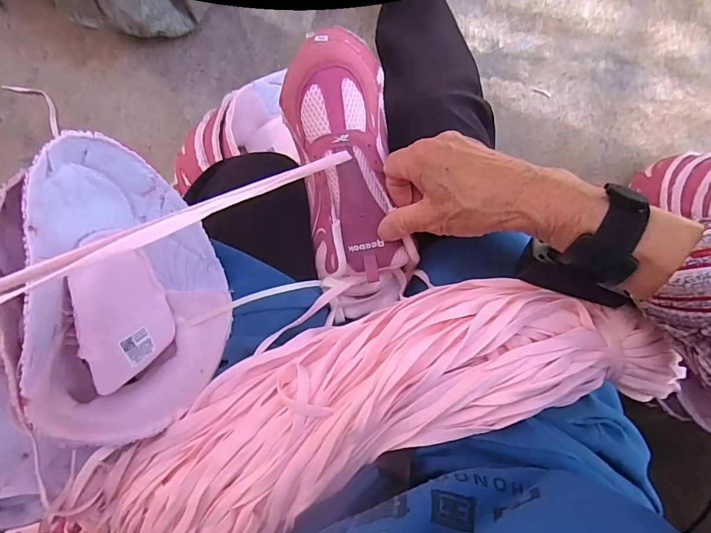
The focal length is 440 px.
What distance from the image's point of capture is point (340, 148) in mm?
350

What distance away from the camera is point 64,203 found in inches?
11.39

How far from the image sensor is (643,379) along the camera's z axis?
310mm

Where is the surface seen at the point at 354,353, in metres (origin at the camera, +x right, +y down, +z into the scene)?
(-0.001, 0.063, 0.316)

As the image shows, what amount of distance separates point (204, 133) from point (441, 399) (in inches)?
16.19

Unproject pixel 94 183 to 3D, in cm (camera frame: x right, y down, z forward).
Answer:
(-17.9, -5.6, 30.0)

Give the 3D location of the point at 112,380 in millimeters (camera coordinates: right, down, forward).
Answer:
(-186, 88, 334)

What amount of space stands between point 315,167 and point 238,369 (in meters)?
0.165

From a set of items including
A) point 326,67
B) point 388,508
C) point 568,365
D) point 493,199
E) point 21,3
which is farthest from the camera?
point 21,3

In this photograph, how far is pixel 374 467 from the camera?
0.298 metres

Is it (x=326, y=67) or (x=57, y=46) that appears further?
(x=57, y=46)

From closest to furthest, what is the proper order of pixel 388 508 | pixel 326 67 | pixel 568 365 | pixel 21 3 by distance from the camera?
1. pixel 388 508
2. pixel 568 365
3. pixel 326 67
4. pixel 21 3

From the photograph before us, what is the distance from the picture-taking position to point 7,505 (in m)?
0.335

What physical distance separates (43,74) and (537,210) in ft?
2.704

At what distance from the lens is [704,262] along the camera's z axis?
0.763 ft

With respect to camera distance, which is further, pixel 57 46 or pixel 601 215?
pixel 57 46

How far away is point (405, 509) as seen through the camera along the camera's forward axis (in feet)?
0.769

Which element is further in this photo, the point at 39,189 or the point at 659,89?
the point at 659,89

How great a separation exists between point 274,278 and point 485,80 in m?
0.567

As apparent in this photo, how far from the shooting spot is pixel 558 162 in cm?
74.3

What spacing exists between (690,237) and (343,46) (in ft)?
0.890

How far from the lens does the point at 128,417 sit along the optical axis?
0.322 m

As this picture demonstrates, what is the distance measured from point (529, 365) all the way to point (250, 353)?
8.12 inches
